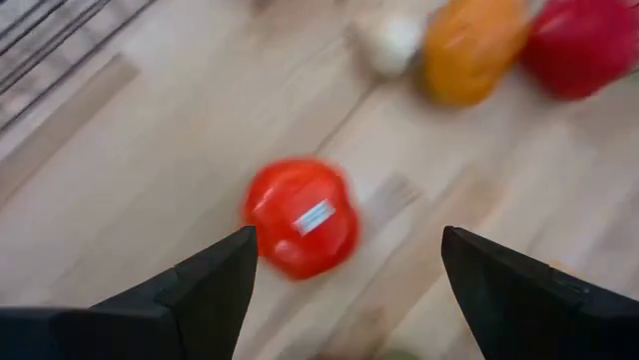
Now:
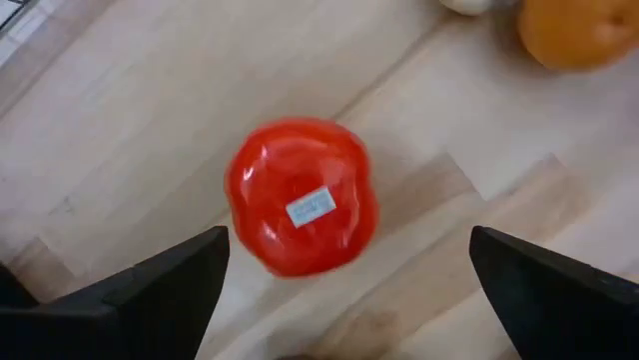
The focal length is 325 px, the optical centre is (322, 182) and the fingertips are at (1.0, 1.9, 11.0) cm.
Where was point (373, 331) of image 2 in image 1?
[370, 325]
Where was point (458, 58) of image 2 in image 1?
[389, 109]
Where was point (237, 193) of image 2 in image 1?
[253, 217]
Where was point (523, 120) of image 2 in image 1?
[443, 143]
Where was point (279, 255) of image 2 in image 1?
[292, 260]
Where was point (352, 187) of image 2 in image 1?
[339, 201]
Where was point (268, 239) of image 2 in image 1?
[283, 247]
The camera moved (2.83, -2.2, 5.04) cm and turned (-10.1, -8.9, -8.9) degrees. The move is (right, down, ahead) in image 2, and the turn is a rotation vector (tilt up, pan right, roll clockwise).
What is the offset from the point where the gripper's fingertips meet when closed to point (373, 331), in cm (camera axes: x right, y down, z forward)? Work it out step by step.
In image 1: (370, 325)
Lens distortion: small
Without the rotation = (370, 325) rotated by (10.1, 8.9, 8.9) degrees = (400, 273)
Parallax in y = 273 - 331 = -58 px
Pixels from centre = 273 - 182 = 91 px
Depth = (focal length · move down - pixels from centre · move ahead) / parallax = (325 · (-2.2) - 91 · 5.04) / (-58) = (-715 - 458.64) / (-58) = -1173.64 / (-58) = 20.2 cm
Right of the camera = (x - centre x) · depth / focal length = (373 - 322) · 20.2 / 325 = 3.2 cm
Down from the camera = (y - centre y) · depth / focal length = (331 - 182) · 20.2 / 325 = 9.3 cm
Offset = (right, down, depth) - fingertips = (3.2, 9.3, 20.2) - (1.0, 1.9, 11.0) = (2.2, 7.4, 9.2) cm
Between the fingers? no
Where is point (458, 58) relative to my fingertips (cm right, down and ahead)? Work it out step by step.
In image 1: (389, 109)
Lens distortion: small
Without the rotation = (389, 109) rotated by (10.1, 8.9, 8.9) degrees = (466, 57)
Parallax in x = 466 - 458 = 8 px, too small to triangulate
Estimated depth ≈ 18.7 cm
Right of the camera = (x - centre x) · depth / focal length = (458 - 322) · 18.7 / 325 = 7.8 cm
Down from the camera = (y - centre y) · depth / focal length = (58 - 182) · 18.7 / 325 = -7.1 cm
Offset = (right, down, depth) - fingertips = (7.8, -7.1, 18.7) - (1.0, 1.9, 11.0) = (6.8, -9.0, 7.7) cm
Between the fingers? no
